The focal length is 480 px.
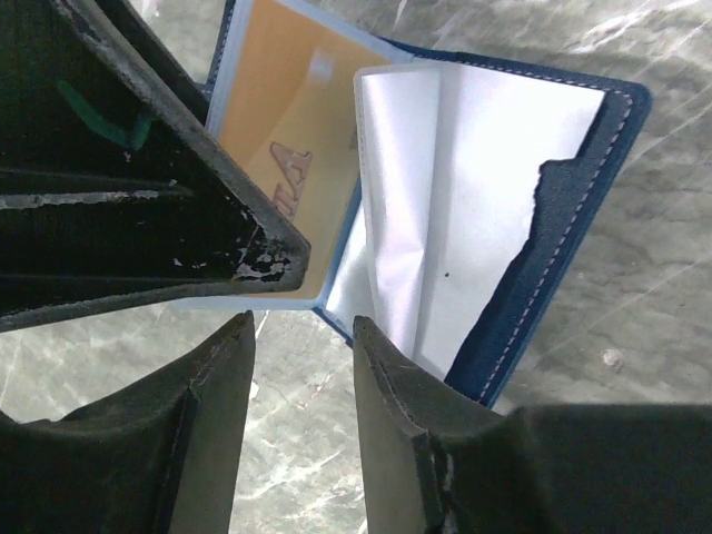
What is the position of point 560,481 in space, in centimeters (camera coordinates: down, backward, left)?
(1.3, -3.1, -1.3)

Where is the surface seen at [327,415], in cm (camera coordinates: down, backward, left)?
(6.2, -20.2, 1.2)

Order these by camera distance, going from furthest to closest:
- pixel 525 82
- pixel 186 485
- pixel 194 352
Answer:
pixel 525 82
pixel 194 352
pixel 186 485

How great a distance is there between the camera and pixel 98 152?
8.5 centimetres

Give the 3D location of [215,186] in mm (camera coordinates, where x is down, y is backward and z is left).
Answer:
(-16, -96, 29)

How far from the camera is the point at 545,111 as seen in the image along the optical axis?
0.409 feet

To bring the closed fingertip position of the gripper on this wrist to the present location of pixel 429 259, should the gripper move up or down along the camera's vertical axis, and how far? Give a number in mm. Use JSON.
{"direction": "up", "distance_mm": 20}

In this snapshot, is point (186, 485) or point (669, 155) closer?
point (186, 485)

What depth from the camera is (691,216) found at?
5.80 inches

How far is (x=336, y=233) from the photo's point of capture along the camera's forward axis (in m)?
0.178

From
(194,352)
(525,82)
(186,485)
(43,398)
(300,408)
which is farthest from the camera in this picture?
(43,398)

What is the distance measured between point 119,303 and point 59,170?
0.093 ft

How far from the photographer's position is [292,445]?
8.30 inches

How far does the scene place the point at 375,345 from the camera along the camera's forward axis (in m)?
0.114

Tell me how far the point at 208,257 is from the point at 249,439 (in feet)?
0.468

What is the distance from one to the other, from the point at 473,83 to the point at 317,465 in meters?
0.161

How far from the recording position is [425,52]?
0.165 meters

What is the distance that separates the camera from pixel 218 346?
0.110m

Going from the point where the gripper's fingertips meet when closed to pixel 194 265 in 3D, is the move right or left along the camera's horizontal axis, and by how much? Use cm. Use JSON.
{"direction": "left", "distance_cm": 1.8}

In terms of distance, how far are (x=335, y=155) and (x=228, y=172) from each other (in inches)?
2.64

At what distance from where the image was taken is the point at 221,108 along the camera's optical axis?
128 millimetres

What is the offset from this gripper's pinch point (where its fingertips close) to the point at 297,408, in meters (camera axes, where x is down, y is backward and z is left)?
(0.043, -0.059, 0.008)

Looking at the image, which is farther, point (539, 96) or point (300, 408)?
point (300, 408)

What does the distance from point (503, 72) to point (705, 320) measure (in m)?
0.095

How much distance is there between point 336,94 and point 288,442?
0.147 meters

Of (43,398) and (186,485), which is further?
(43,398)

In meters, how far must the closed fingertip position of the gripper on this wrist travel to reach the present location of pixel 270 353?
0.066
